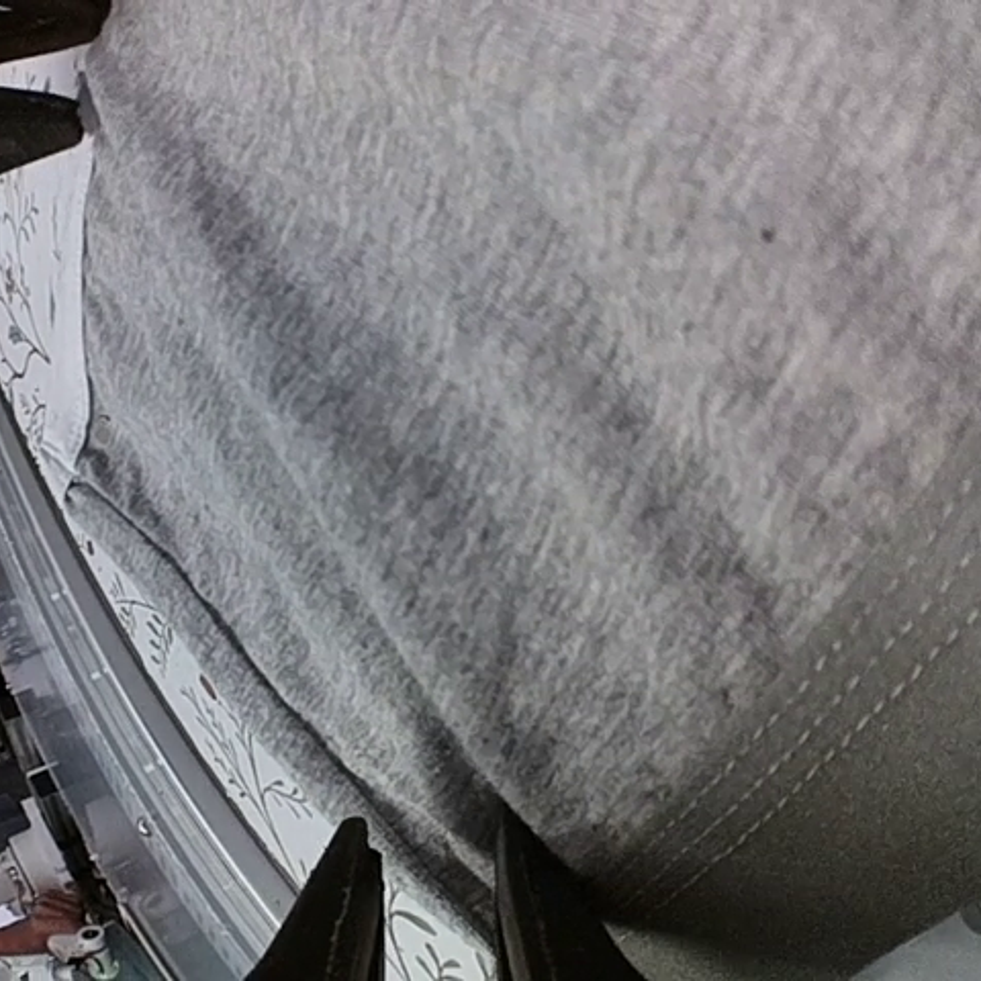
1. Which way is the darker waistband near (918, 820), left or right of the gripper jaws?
right
